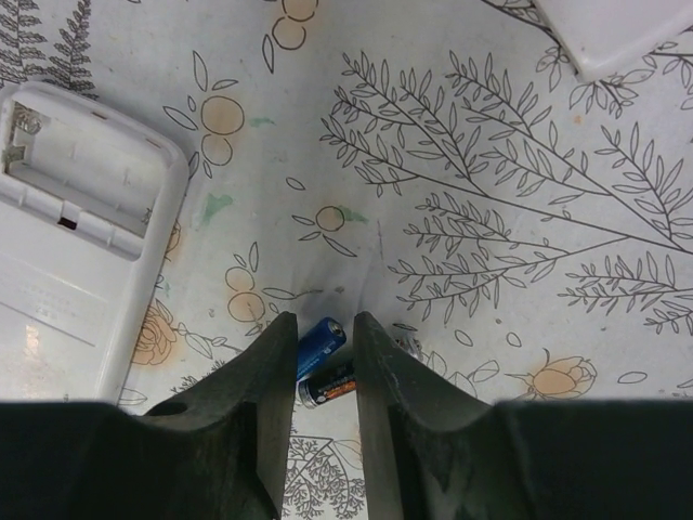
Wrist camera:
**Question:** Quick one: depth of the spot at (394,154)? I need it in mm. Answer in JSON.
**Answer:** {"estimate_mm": 133}

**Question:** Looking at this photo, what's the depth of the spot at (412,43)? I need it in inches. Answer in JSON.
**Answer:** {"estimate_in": 4.8}

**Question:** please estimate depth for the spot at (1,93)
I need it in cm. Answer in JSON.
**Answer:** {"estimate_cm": 12.2}

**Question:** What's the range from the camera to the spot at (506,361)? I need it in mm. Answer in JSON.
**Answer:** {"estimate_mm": 153}

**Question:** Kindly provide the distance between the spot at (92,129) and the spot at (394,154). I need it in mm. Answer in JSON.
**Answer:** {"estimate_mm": 83}

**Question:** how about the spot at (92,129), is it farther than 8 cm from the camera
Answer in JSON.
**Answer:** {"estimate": true}

